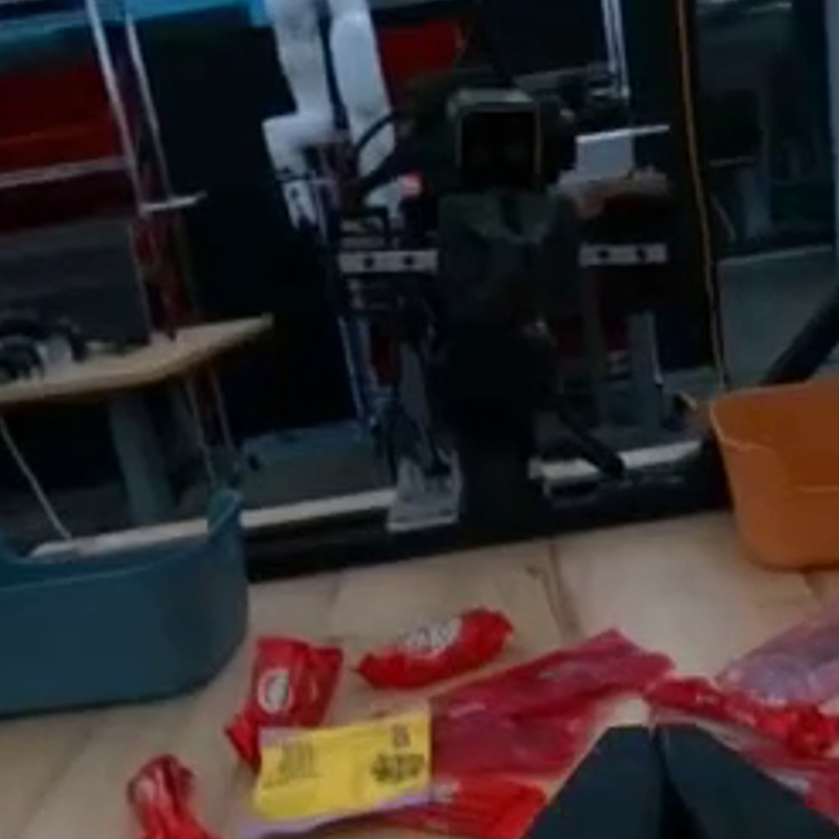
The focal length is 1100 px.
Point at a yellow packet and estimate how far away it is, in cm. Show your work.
Position in the image: (341, 769)
Edge pixels: (253, 791), (429, 754)
Apparent span = √((429 − 253)² + (791 − 754)²) = 180 px
Actual span ≈ 7.6 cm
Depth = focal length × actual span ÷ apparent span = 1100 × 7.6 ÷ 180 = 46.4 cm
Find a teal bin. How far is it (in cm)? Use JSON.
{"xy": [8, 633], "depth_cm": 56.7}
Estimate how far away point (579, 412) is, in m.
0.769
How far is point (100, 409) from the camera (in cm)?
285.1
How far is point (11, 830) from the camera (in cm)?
49.0
